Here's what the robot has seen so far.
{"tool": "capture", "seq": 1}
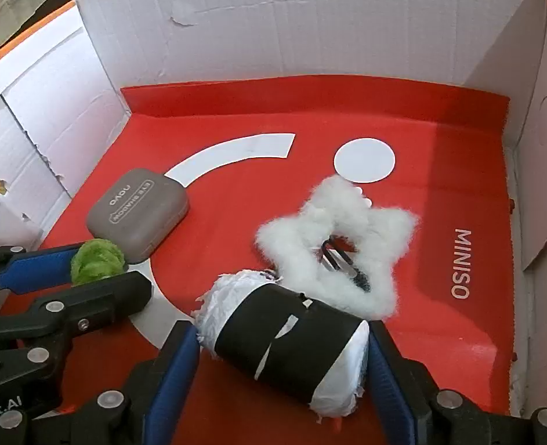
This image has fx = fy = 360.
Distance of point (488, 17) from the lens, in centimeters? 12.4
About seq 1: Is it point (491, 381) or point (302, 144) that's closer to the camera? point (491, 381)
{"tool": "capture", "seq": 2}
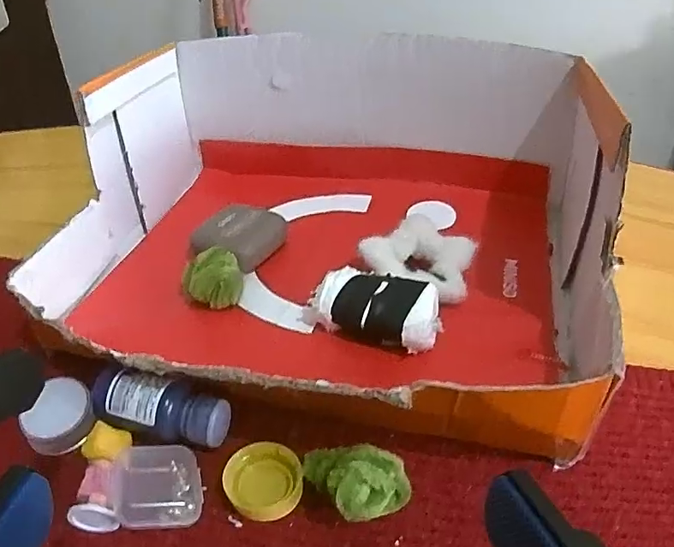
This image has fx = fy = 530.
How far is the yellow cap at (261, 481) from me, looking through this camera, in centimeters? 19.2
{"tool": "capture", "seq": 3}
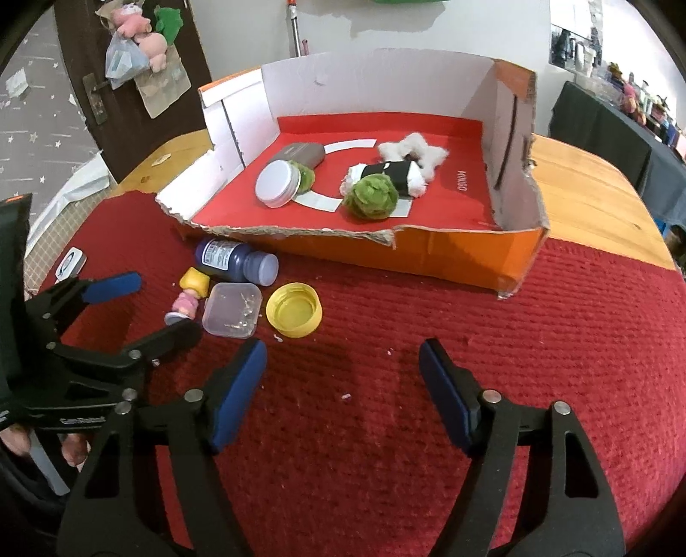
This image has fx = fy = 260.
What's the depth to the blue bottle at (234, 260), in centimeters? 15.4
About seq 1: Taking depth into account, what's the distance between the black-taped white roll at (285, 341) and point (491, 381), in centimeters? 7.6
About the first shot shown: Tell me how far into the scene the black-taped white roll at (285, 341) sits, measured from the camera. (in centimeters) 10.5
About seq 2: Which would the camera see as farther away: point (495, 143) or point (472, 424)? point (495, 143)
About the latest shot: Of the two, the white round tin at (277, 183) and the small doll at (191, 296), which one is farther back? white round tin
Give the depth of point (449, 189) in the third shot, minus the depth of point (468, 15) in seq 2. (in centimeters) -94.4
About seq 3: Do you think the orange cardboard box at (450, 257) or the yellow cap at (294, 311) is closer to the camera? orange cardboard box
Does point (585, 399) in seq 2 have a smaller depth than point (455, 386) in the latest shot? no
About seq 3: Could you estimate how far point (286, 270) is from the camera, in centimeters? 17.3
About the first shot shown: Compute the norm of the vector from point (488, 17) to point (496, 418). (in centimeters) 16.2
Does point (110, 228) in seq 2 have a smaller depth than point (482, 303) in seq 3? no
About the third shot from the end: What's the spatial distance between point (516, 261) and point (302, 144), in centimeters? 12.7
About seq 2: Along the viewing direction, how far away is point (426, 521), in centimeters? 18.1
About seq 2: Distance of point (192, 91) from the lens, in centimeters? 36.5
